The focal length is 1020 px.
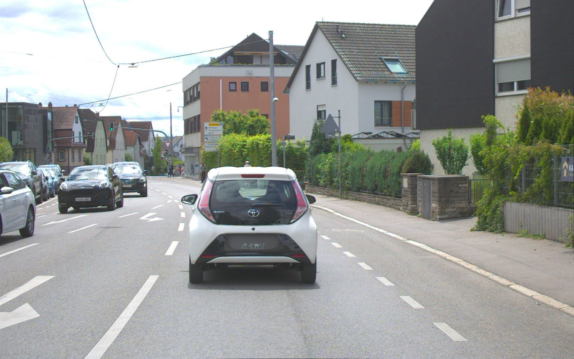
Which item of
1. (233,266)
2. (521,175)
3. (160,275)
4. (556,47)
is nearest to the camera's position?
(233,266)

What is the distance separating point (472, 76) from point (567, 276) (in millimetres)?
27356

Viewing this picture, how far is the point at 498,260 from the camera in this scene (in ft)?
51.5

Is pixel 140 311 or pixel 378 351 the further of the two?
pixel 140 311

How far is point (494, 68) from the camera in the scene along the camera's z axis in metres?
38.8

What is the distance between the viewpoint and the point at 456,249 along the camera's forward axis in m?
17.9

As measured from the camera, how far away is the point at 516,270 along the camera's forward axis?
14302 millimetres

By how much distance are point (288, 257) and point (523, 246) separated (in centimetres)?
657

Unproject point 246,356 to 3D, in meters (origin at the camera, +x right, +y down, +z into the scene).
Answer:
(-0.31, 1.43, 8.17)

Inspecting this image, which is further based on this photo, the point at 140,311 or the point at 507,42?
the point at 507,42

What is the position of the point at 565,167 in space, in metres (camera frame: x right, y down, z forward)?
(4.85, -0.15, 17.71)

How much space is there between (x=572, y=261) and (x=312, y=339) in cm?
696

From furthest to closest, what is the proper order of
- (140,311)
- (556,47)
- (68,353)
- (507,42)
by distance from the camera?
(507,42)
(556,47)
(140,311)
(68,353)

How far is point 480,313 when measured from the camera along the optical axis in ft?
34.8

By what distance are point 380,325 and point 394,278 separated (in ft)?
13.4

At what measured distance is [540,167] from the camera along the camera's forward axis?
19.6 metres

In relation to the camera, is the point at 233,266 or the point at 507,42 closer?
the point at 233,266

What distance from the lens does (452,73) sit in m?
41.3

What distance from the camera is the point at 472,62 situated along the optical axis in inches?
1571

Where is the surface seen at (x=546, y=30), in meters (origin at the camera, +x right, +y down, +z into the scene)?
(9.12, -5.03, 35.67)

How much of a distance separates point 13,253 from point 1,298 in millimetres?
6194

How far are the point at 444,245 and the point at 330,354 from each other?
10744 millimetres

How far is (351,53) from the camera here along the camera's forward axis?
6626 cm
